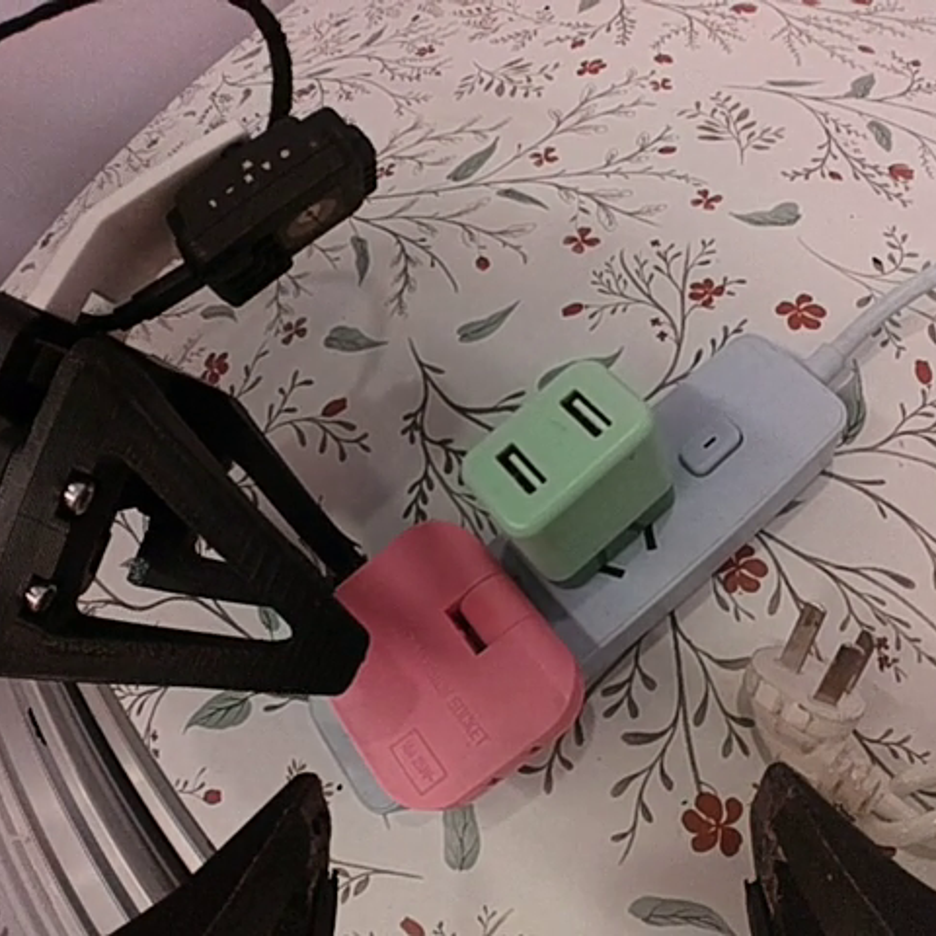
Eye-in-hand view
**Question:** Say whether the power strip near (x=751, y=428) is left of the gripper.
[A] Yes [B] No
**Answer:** B

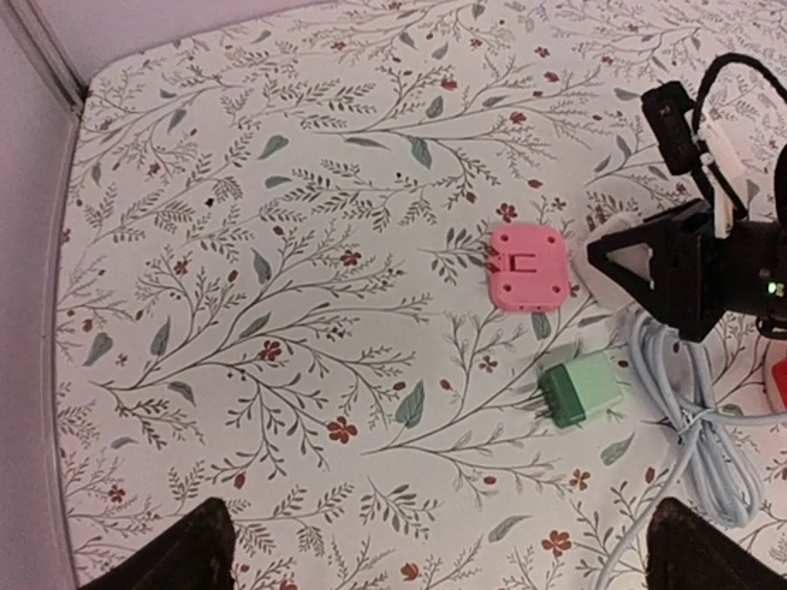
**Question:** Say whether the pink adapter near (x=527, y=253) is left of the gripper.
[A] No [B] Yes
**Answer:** A

